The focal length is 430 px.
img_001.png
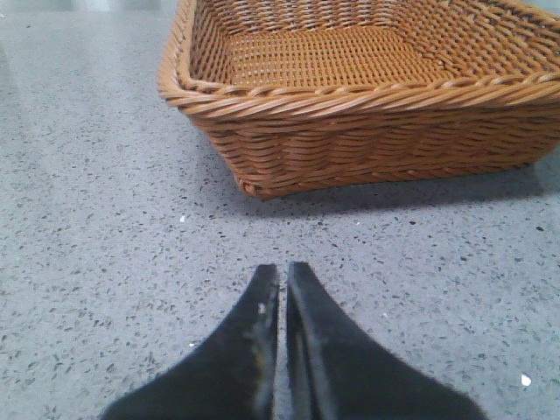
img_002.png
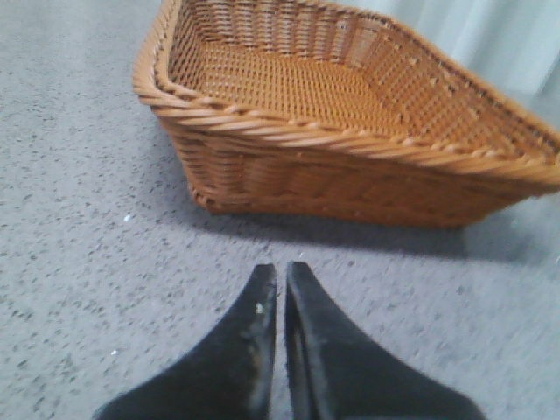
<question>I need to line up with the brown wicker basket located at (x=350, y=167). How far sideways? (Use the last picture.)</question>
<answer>Right by 33 mm</answer>
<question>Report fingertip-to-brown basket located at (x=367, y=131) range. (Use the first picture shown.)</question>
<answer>Around 98 mm</answer>
